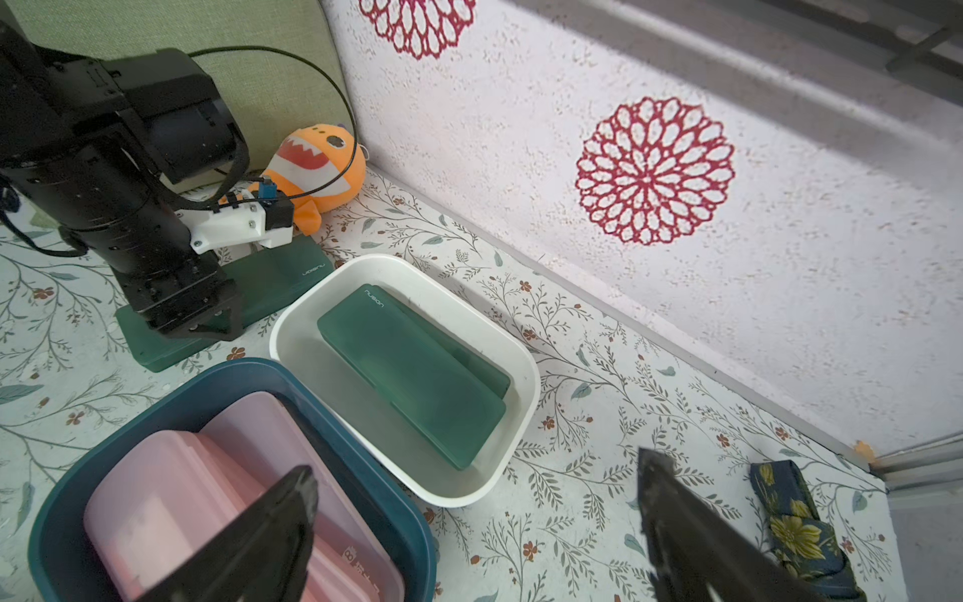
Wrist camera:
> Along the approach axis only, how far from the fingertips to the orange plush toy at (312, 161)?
39.0 cm in the pointing direction.
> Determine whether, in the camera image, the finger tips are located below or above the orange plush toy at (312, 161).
In the camera image, the finger tips are below the orange plush toy at (312, 161).
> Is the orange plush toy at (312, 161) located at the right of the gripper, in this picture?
Nope.
